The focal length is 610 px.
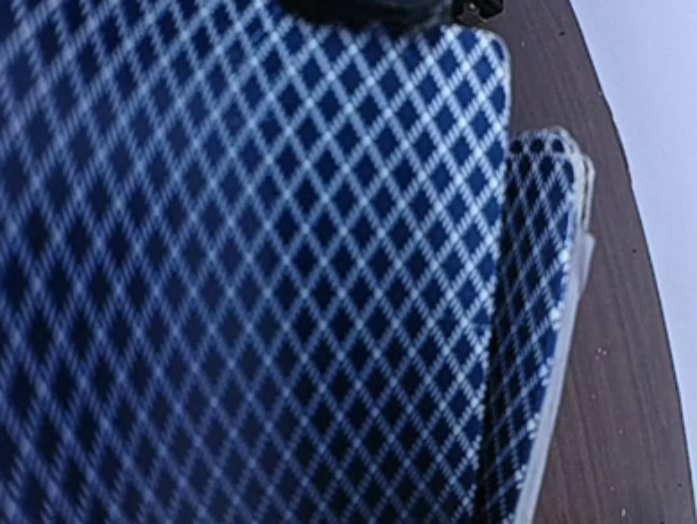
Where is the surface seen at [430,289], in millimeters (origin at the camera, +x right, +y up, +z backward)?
(9, -3, -64)

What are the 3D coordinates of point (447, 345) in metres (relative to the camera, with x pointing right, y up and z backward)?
(0.011, -0.009, -0.065)

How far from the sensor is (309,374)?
0.062m

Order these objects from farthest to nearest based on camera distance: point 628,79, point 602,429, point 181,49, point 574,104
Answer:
point 628,79 > point 574,104 > point 602,429 > point 181,49

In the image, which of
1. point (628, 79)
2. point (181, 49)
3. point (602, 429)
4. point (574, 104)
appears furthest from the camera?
point (628, 79)

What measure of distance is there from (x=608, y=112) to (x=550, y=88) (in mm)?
107

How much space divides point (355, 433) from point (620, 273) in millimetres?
485

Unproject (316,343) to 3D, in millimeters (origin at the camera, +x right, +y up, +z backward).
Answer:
(-3, -8, -62)

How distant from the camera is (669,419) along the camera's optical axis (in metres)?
0.519

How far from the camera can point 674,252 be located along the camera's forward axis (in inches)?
20.88

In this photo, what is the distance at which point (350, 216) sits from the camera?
60 millimetres

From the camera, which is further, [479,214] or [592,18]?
[592,18]

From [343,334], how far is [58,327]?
28 millimetres

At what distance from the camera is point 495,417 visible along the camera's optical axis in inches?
2.78

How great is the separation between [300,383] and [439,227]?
0.021 m

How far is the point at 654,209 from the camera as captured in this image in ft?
1.762

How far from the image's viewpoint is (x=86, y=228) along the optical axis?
0.049 meters

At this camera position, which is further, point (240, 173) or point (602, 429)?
point (602, 429)

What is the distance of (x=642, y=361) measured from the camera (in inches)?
19.37

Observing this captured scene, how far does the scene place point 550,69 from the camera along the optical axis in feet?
1.568

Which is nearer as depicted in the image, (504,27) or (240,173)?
(240,173)

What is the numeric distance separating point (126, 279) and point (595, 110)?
0.549 m
